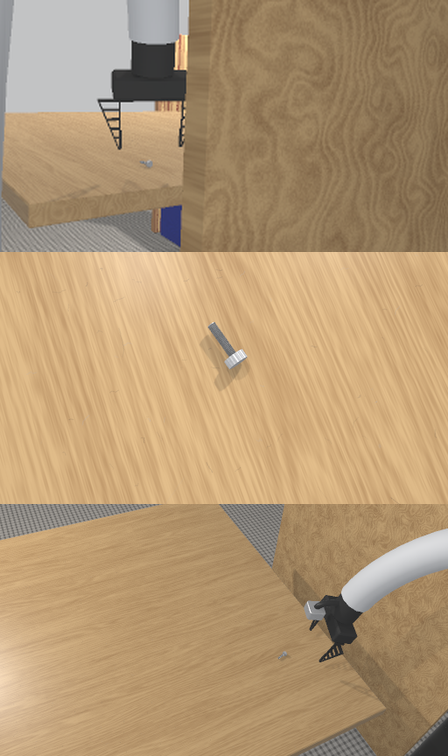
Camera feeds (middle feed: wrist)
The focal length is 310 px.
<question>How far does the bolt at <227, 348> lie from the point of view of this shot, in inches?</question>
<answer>~6.5in.</answer>
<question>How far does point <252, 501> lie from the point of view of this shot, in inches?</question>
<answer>~6.3in.</answer>
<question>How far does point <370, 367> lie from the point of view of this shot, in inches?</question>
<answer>~6.8in.</answer>
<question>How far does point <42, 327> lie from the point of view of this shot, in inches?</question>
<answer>~6.7in.</answer>
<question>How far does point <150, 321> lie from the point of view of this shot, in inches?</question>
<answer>~6.8in.</answer>
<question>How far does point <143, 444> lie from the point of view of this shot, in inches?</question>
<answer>~6.4in.</answer>
